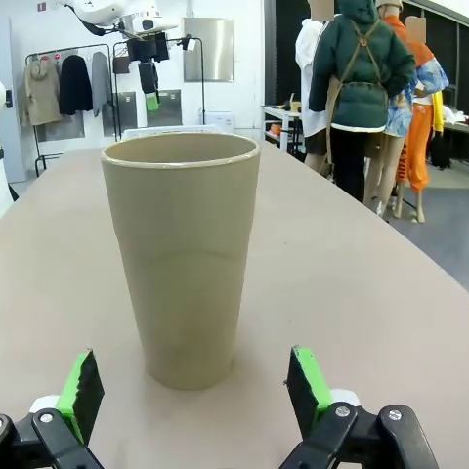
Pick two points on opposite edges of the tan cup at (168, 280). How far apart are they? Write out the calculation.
Real size ≈ 16.9 cm
Edges: (158, 380), (183, 133)
Size in pixels = sqrt((183 - 158)^2 + (380 - 133)^2) = 248 px
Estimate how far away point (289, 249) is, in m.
0.404
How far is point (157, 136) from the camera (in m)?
0.220
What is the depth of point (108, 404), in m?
0.224
